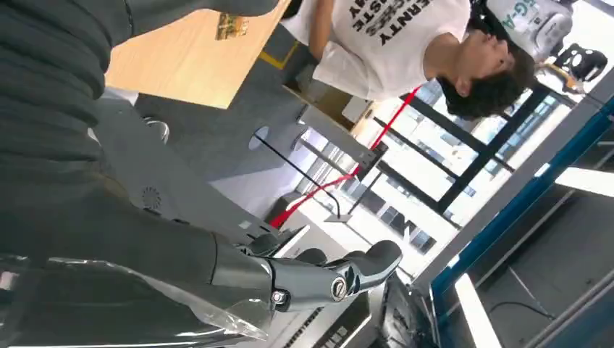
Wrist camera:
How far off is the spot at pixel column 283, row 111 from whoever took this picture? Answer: About 3.16 m
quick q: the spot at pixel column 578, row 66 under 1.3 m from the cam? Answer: No
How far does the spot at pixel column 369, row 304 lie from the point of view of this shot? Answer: About 4.94 m
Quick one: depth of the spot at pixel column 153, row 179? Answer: About 1.20 m
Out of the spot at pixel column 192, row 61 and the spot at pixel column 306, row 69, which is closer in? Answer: The spot at pixel column 192, row 61
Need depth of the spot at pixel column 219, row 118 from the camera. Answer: About 2.28 m
